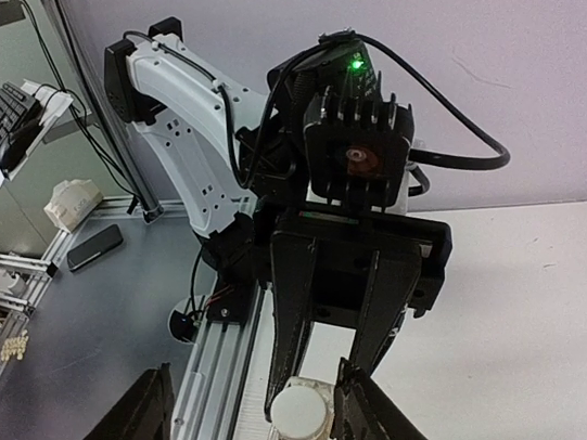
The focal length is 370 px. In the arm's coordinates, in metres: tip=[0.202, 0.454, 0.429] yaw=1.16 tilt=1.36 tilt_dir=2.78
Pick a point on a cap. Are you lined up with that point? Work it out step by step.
Cap: pixel (301, 412)
Where the gripper would land if lowered vertically: below the picture
Offset right in the picture ≈ 0.009 m
Offset up in the picture ≈ -0.007 m (measured in the arm's xy plane; from this camera angle, the point appears above the landing spot)
Picture right, in the arm's axes = (cos(yaw), sin(yaw)) = (cos(1.16), sin(1.16)) = (0.399, 0.917)
Picture up, in the arm's axes = (-sin(yaw), cos(yaw)) = (-0.917, 0.399)
Move = offset right × picture right + offset up × picture up = 0.009 × (0.399, 0.917) + (-0.007) × (-0.917, 0.399) = (0.010, 0.005) m
New position = tip + move = (0.202, 0.454) + (0.010, 0.005) = (0.212, 0.459) m
Distance to move = √(0.010² + 0.005²) = 0.011 m
Lined up (within 0.02 m)? 0.011 < 0.02, so yes
